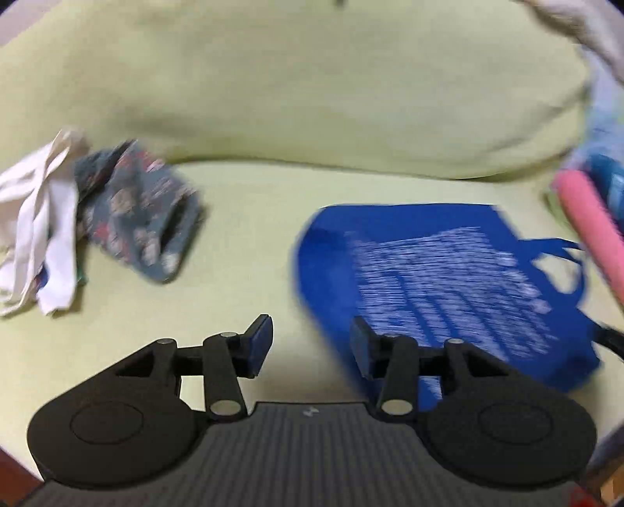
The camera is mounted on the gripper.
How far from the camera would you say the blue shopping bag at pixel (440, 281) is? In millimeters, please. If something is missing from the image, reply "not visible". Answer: 330 millimetres or so.
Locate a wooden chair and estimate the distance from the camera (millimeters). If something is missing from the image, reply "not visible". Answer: not visible
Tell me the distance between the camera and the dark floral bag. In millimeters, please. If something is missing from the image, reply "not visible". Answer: Around 322 millimetres.
